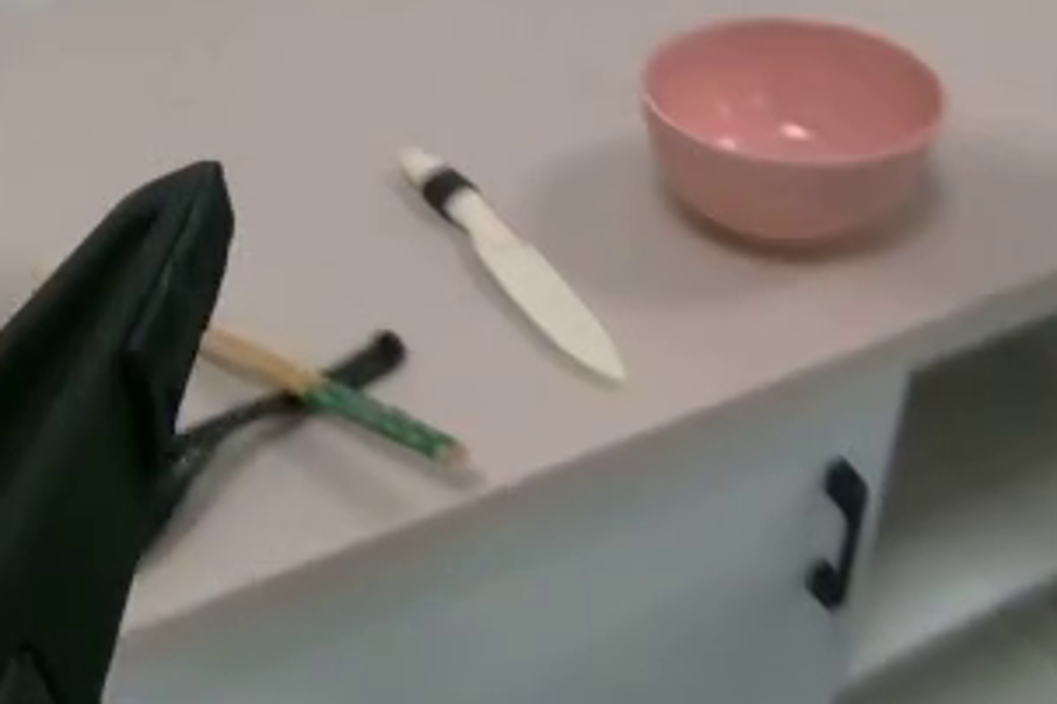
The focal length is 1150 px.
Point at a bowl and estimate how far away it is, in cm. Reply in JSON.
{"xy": [789, 124], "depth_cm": 62.5}
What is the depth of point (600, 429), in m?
0.47
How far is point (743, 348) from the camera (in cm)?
51.1
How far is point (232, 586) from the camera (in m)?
0.41
